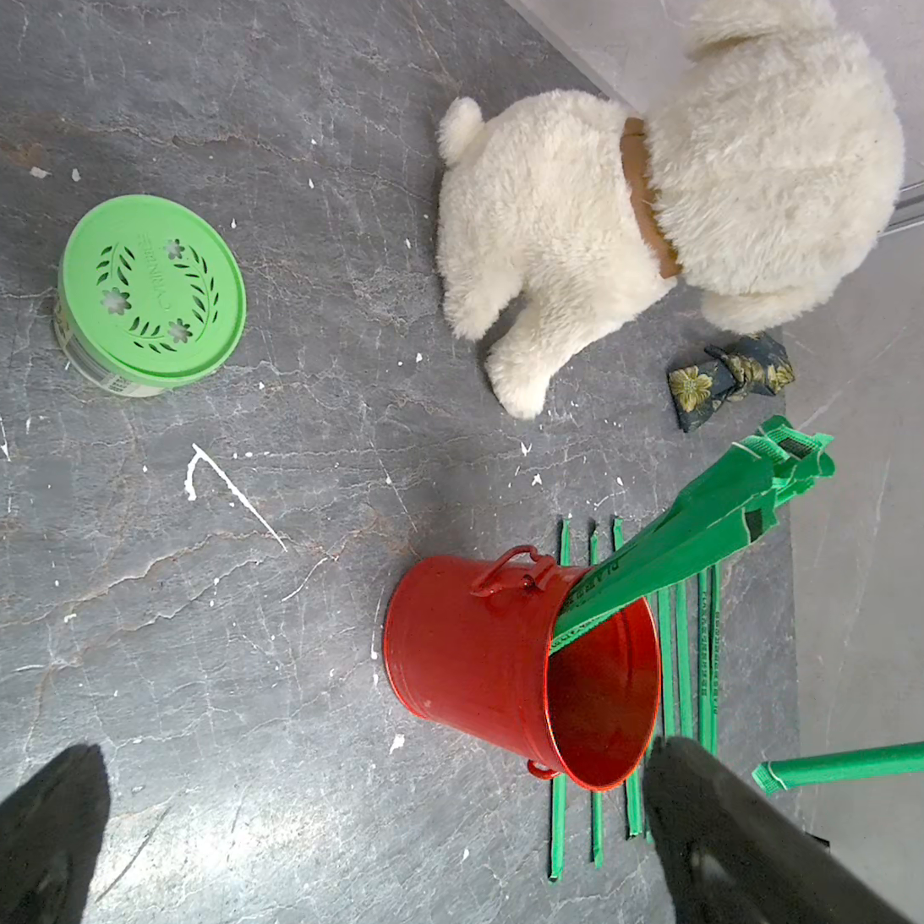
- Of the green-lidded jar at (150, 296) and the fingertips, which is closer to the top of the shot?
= the green-lidded jar at (150, 296)
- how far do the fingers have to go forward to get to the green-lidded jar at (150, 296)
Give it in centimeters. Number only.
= 15.4
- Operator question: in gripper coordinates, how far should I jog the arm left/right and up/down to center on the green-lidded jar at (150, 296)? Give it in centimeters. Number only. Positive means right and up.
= (-8.5, 4.3)
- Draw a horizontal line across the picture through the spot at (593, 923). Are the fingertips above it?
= yes
